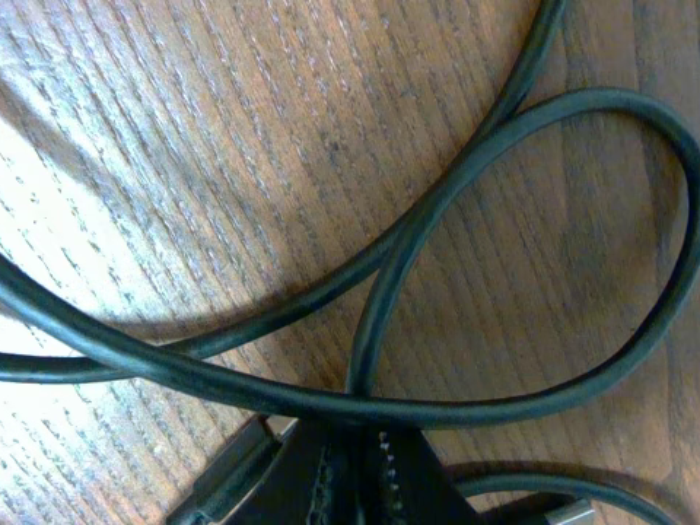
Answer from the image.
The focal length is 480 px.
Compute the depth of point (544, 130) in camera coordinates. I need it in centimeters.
9.1cm
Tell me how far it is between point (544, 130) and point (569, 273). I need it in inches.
1.2in
